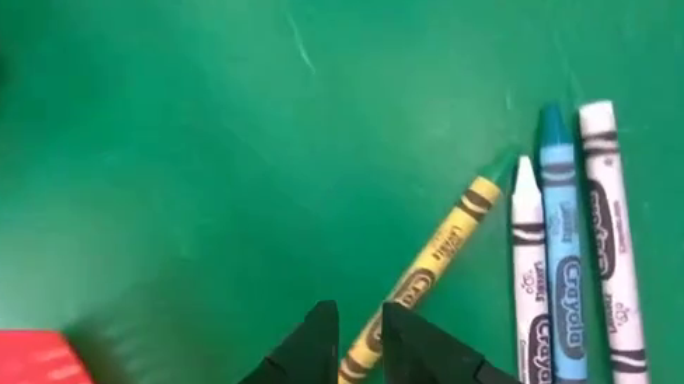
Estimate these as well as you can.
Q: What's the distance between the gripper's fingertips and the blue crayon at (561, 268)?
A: Around 6.1 centimeters.
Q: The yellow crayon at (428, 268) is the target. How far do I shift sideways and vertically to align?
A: Right: 2.2 centimeters; up: 0.3 centimeters.
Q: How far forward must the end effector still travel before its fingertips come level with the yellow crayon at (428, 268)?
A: Around 2.7 centimeters.
